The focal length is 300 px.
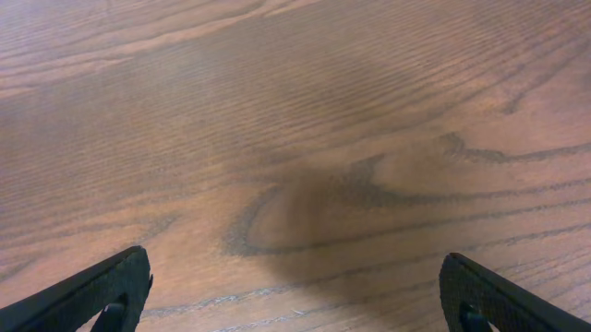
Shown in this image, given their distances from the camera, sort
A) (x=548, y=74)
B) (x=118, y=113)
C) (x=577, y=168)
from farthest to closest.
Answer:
(x=118, y=113) > (x=548, y=74) > (x=577, y=168)

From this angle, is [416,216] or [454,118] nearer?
[416,216]

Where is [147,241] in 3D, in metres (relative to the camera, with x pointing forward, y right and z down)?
(0.217, -0.106, 0.056)

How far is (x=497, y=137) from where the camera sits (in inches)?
8.41

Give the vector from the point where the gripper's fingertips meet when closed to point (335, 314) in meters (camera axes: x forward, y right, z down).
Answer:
(0.087, 0.026, 0.057)

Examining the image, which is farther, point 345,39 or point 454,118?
point 345,39

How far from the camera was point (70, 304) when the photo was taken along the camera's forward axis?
0.06 m

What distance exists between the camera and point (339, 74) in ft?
0.84

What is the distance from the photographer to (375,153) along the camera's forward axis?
0.726 ft

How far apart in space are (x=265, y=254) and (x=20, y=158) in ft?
0.79

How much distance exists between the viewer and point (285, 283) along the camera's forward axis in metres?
0.19

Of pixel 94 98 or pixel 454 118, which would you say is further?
pixel 94 98

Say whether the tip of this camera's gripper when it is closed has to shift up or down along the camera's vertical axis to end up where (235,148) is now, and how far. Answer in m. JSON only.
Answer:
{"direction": "up", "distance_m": 0.047}

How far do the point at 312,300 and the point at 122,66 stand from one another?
0.28 metres

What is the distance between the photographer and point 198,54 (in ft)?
0.94

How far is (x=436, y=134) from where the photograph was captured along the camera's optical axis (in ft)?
0.72

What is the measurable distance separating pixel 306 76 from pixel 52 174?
0.761 feet

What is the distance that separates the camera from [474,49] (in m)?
0.25

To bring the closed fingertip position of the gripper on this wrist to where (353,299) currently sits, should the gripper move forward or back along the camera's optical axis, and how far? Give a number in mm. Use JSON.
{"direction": "forward", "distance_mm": 89}

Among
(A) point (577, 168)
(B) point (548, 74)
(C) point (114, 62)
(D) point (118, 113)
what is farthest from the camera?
(C) point (114, 62)

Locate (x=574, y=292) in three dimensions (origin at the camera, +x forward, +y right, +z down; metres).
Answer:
(0.170, 0.161, 0.073)

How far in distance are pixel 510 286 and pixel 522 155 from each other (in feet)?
0.57

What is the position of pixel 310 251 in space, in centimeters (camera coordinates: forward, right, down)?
(19.9, 1.2, 5.8)

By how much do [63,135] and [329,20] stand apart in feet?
0.87

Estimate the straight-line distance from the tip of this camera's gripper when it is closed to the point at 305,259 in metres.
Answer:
0.11

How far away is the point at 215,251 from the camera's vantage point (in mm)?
207

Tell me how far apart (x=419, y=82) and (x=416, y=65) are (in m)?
0.02
